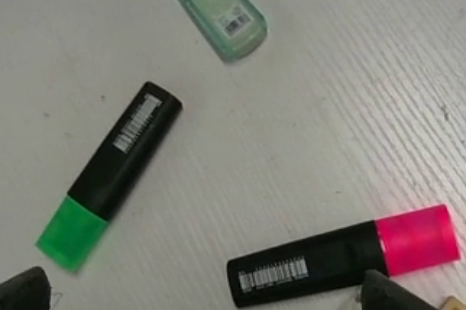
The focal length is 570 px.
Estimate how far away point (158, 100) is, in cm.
29.2
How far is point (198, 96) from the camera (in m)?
0.30
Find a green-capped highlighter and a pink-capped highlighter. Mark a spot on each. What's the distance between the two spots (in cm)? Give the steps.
Green-capped highlighter: at (100, 190), depth: about 29.0 cm
Pink-capped highlighter: at (411, 241), depth: about 25.0 cm
Difference in the image plane: about 14.8 cm
Depth difference = 29.0 - 25.0 = 4.0 cm
Straight-line distance = sqrt(difference in the image plane^2 + depth difference^2) = sqrt(14.8^2 + 4.0^2) = 15.3 cm
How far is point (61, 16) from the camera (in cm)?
32.5
